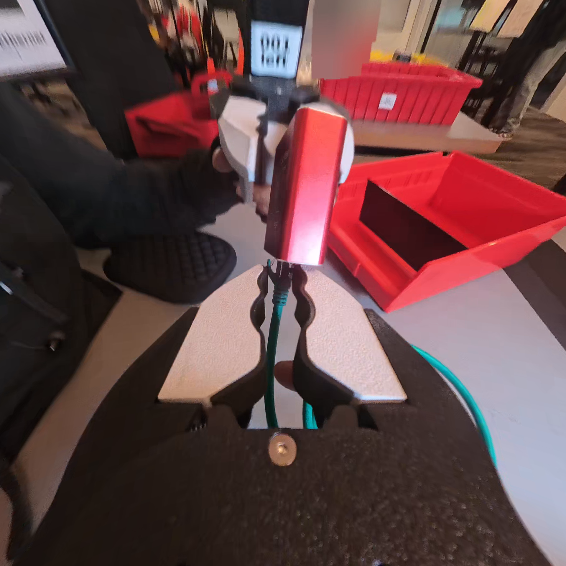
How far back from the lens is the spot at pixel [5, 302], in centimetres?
21.8 cm
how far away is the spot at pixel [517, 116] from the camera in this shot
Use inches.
108.7 in
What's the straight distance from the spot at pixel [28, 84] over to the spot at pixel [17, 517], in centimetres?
67.7 cm
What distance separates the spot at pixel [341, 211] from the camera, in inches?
16.2 in
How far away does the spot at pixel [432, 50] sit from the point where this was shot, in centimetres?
463.3 cm
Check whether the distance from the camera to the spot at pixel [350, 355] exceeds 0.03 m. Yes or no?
Yes
